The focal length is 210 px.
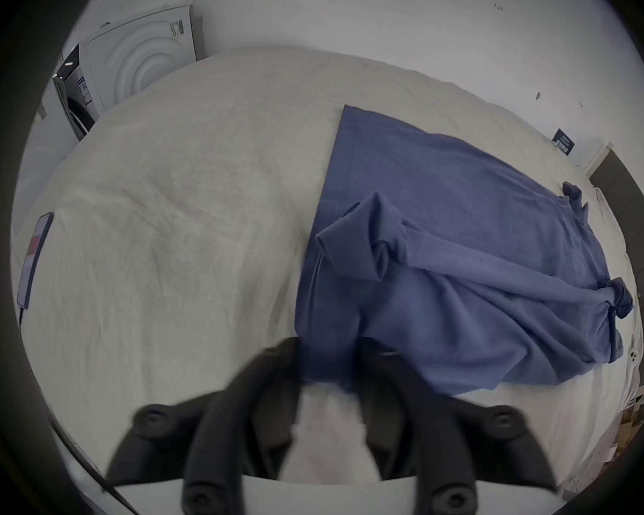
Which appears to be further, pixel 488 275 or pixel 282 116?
pixel 282 116

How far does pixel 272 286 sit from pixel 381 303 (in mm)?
75

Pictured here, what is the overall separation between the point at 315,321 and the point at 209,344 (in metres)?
0.069

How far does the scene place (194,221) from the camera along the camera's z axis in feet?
0.469

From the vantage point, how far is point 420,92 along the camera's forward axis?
1.110 ft

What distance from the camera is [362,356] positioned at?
11.1cm

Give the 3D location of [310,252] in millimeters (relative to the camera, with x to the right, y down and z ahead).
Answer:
(-8, -3, 137)

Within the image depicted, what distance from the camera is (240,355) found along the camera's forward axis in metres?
0.108

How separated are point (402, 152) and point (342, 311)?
0.565ft

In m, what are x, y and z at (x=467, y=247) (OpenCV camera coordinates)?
(0.122, -0.007, 0.147)

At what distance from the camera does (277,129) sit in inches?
7.83

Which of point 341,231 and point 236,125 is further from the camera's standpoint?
point 236,125

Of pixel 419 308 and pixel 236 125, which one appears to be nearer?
pixel 419 308

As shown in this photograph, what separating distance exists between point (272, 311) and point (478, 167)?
0.279 meters

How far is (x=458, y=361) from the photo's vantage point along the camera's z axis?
5.00 inches

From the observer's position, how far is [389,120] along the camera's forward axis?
0.734 feet

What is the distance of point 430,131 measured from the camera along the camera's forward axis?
9.21 inches

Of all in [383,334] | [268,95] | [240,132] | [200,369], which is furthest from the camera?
[268,95]

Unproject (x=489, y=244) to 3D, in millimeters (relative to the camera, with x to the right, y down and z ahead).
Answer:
(152, -10, 149)

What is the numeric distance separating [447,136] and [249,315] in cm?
30.8

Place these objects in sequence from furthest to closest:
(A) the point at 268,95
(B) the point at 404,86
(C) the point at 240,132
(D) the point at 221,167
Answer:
(B) the point at 404,86
(A) the point at 268,95
(C) the point at 240,132
(D) the point at 221,167

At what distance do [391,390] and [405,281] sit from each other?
89mm

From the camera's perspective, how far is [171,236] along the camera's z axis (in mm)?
136
